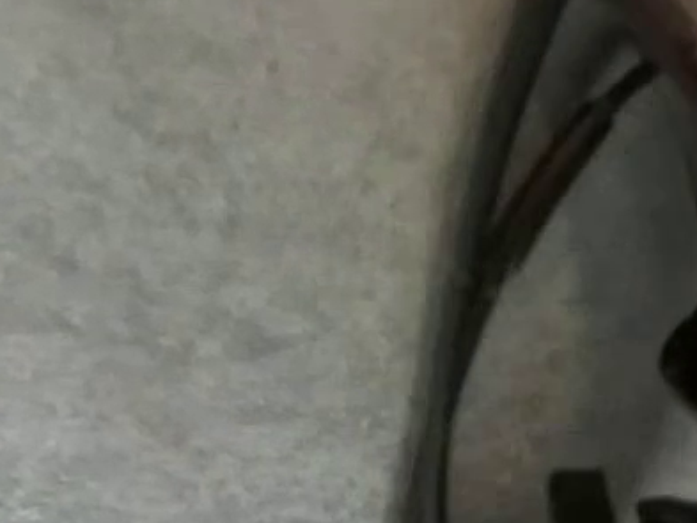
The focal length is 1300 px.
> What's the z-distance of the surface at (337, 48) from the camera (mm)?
Around 175 mm.
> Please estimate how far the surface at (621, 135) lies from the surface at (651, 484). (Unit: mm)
Around 62 mm.
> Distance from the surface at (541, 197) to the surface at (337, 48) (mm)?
Around 36 mm.
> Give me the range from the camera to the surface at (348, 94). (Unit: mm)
Around 178 mm.
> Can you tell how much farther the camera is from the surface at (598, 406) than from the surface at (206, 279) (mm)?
Around 28 mm.
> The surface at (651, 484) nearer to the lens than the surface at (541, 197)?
No.
